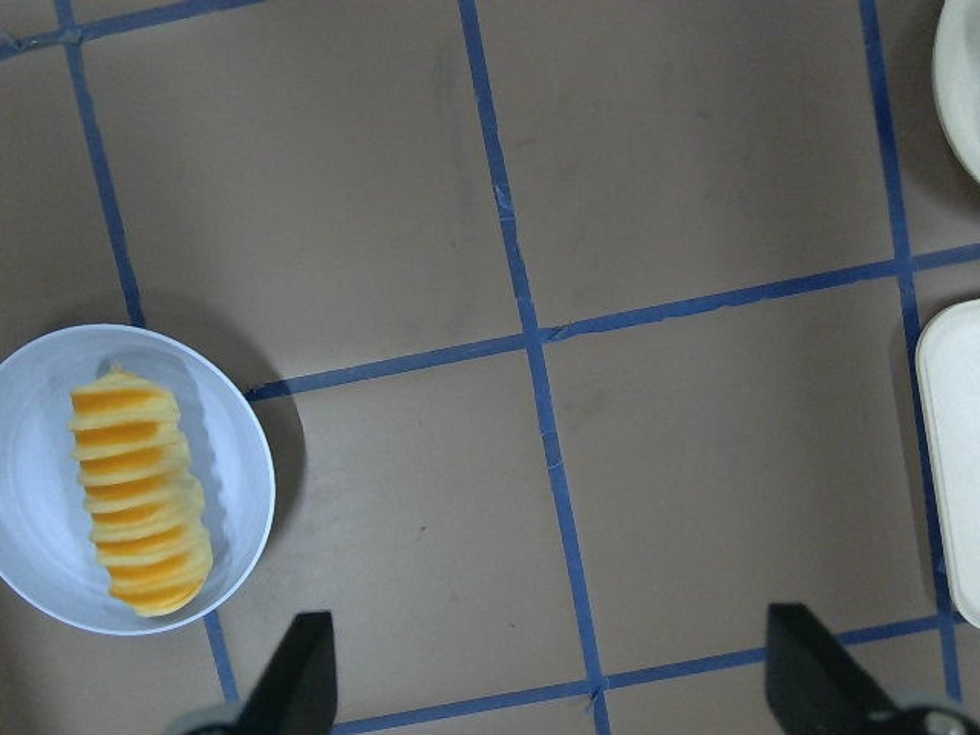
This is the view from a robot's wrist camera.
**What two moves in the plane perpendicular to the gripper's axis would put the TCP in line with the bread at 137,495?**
Left: 226 millimeters and down: 48 millimeters.

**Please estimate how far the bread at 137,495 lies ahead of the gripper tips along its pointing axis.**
Around 261 millimeters.

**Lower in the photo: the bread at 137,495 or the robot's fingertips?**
The robot's fingertips.

